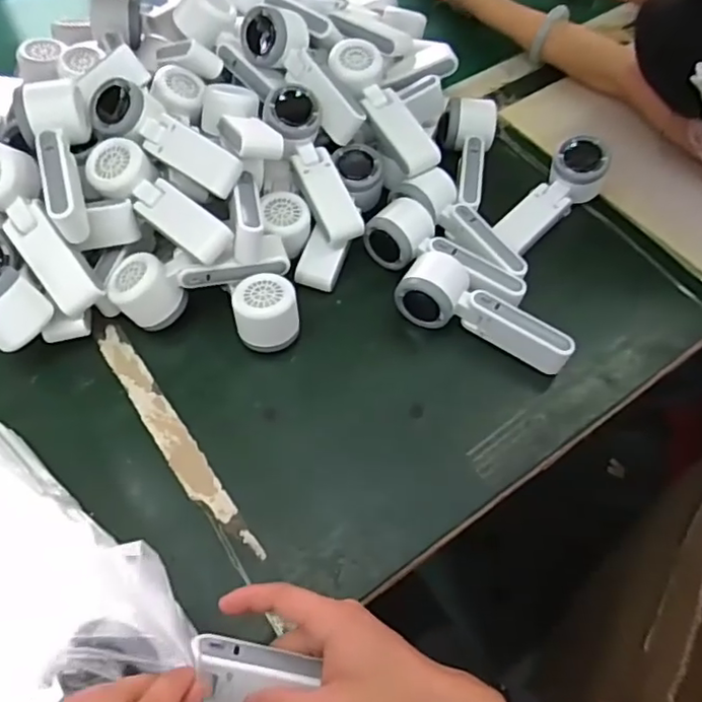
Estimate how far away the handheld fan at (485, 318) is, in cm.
58.5
